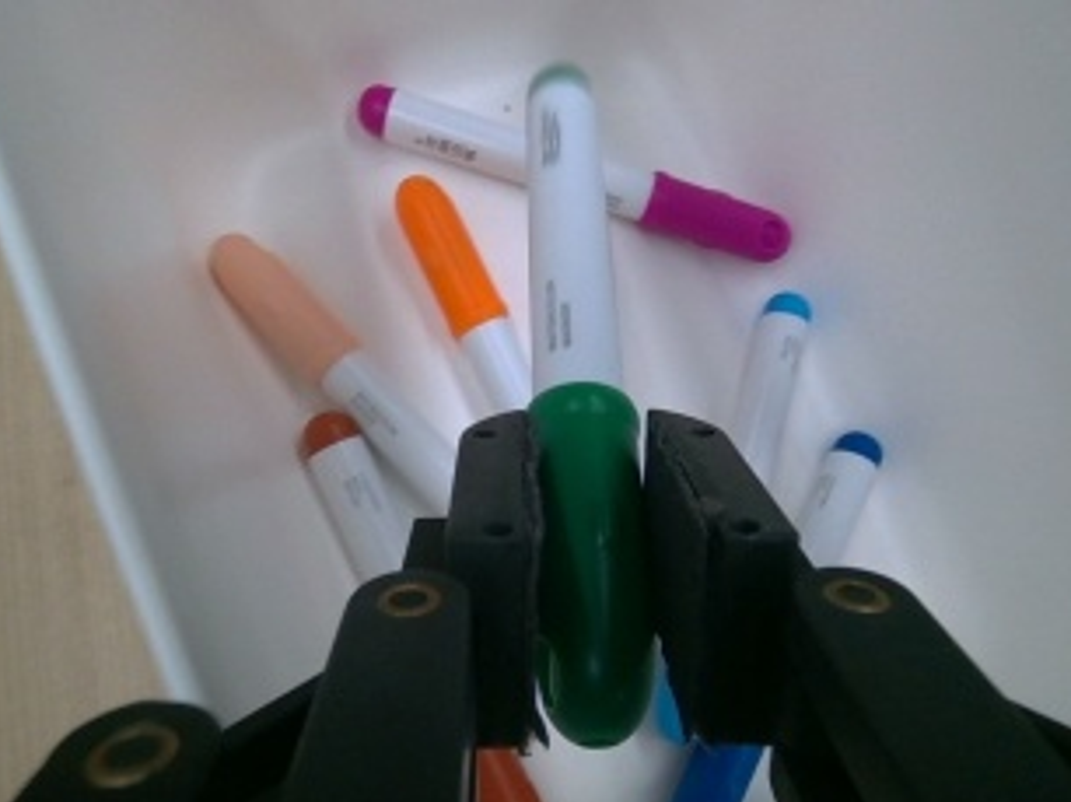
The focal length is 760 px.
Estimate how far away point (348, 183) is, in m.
0.225
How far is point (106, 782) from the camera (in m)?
0.054
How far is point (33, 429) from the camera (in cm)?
20.1
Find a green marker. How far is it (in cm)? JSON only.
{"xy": [593, 663], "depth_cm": 9.0}
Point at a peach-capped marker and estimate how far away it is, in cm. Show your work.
Location: (295, 323)
Edge pixels: (319, 387), (359, 347)
Apparent size = sqrt((359 - 319)^2 + (387 - 347)^2) = 57 px
Real size ≈ 1.6 cm
Depth = focal length * real size / apparent size = 760 * 1.6 / 57 = 21.3 cm
